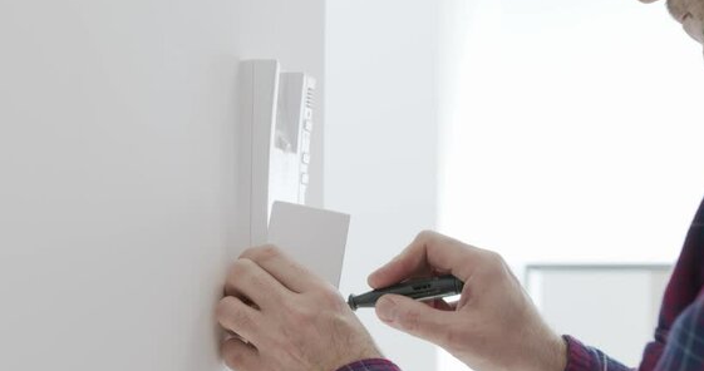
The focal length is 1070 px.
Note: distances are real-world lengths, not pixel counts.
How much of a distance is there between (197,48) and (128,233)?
0.16m

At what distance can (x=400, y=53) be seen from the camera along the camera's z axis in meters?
1.98

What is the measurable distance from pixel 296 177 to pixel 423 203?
1103mm

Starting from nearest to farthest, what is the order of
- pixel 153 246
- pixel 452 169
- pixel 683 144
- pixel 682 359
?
pixel 682 359
pixel 153 246
pixel 452 169
pixel 683 144

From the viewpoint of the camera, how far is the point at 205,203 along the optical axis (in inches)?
28.8

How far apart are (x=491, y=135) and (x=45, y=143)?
2.53m

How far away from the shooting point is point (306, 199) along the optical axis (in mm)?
1013

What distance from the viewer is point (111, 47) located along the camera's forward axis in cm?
58

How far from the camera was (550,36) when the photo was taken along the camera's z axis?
3.18m

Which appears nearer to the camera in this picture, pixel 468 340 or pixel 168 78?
pixel 168 78

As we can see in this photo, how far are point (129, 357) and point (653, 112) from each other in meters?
2.75

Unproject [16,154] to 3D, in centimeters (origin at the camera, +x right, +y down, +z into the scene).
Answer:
(-15, -1, 48)

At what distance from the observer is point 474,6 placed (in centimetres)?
260

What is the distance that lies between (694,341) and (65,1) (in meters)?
0.34

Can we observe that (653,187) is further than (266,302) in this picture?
Yes

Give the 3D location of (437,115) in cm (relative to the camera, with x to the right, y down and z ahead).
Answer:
(16, -13, 198)

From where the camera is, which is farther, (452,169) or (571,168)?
(571,168)

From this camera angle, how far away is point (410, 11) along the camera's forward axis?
1977 mm

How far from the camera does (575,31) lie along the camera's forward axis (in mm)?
3171

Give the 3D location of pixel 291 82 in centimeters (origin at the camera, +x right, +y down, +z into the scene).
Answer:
(-5, -8, 85)

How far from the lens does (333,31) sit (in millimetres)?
1939

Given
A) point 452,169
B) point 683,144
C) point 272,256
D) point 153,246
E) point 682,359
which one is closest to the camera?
point 682,359

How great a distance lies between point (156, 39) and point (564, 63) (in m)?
2.67
